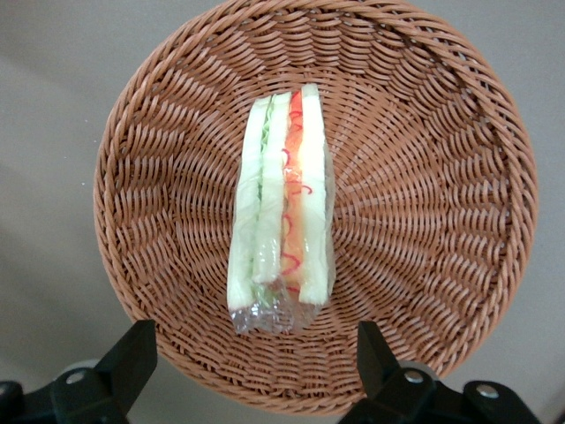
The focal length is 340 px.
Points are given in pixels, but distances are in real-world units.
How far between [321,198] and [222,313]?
0.160 metres

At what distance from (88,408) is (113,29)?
0.904ft

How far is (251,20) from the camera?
20.8cm

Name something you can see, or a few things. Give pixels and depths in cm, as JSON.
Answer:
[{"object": "sandwich", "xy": [282, 208], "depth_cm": 17.6}, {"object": "basket", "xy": [424, 177], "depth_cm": 25.6}]

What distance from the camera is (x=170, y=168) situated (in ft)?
0.878

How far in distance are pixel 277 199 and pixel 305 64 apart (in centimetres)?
12.1

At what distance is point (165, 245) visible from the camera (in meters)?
0.278

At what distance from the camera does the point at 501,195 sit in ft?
0.717

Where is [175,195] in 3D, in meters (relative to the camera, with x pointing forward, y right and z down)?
(0.276, -0.088, -0.017)

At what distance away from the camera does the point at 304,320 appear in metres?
0.166

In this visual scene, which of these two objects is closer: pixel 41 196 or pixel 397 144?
pixel 397 144

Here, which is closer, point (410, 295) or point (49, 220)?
point (410, 295)

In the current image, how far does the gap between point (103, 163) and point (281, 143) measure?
0.126m

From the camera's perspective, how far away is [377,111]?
248 mm

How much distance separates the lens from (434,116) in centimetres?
23.7

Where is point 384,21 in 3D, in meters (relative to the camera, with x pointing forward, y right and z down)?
(0.196, 0.057, -0.112)

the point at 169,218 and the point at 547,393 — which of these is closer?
the point at 169,218

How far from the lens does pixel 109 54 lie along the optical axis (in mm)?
268
